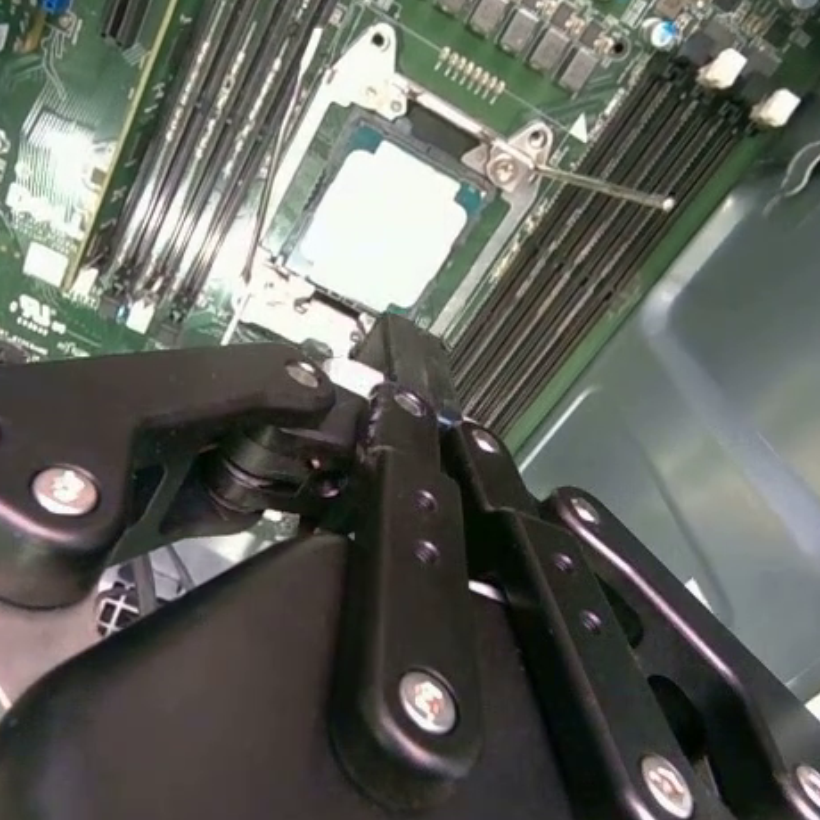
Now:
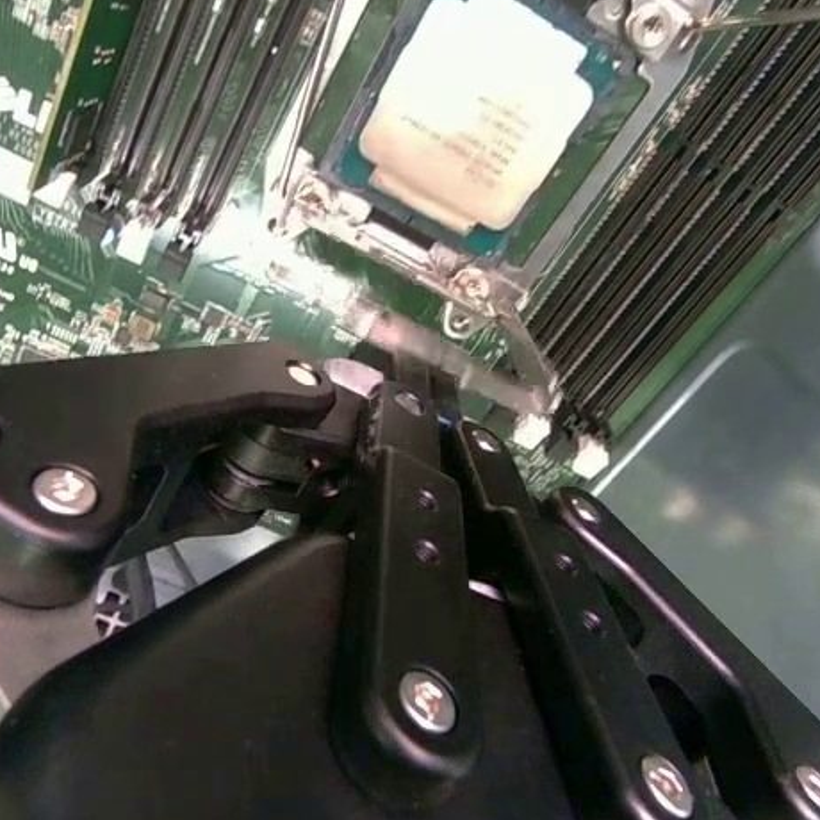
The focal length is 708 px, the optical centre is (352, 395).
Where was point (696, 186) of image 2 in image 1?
[549, 274]
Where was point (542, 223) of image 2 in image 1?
[440, 300]
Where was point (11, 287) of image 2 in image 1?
[45, 345]
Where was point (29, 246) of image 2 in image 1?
[59, 315]
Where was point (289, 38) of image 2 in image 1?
[251, 175]
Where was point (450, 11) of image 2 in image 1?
[362, 161]
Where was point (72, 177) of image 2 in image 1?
[95, 272]
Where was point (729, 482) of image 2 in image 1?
hidden
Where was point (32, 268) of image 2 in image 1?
[62, 331]
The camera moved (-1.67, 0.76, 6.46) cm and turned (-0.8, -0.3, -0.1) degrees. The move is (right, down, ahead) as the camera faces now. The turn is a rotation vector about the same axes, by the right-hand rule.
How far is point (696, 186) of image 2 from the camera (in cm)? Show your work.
Same point in image 1: (549, 274)
Lens distortion: small
Corrected for the turn = (549, 274) rotated by (0.8, 0.3, 0.1) degrees = (554, 264)
Parallax in x = 554 − 696 = -142 px
Pixels from centre = 554 − 352 = 202 px
Depth = (focal length × move right − pixels from centre × move ahead) ÷ parallax = (708 × (-1.67) − 202 × 6.46) ÷ (-142) = (-1182.36 − 1304.92) ÷ (-142) = -2487.28 ÷ (-142) = 17.5 cm
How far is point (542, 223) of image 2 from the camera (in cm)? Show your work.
Same point in image 1: (440, 300)
Lens distortion: small
Corrected for the turn = (440, 300) rotated by (0.8, 0.3, 0.1) degrees = (444, 290)
Parallax in x = 444 − 542 = -98 px
Pixels from centre = 444 − 352 = 92 px
Depth = (focal length × move right − pixels from centre × move ahead) ÷ parallax = (708 × (-1.67) − 92 × 6.46) ÷ (-98) = (-1182.36 − 594.32) ÷ (-98) = -1776.68 ÷ (-98) = 18.1 cm
